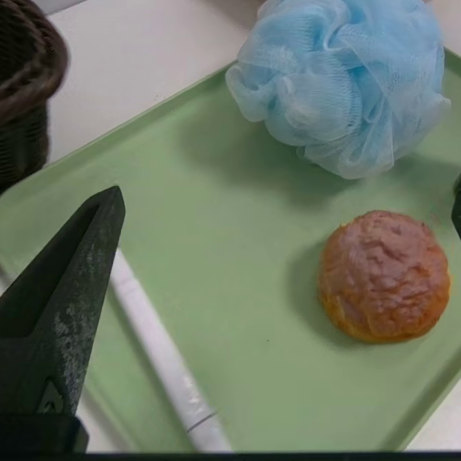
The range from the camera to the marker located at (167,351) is 23.7cm.
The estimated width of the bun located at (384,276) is 6.9cm.
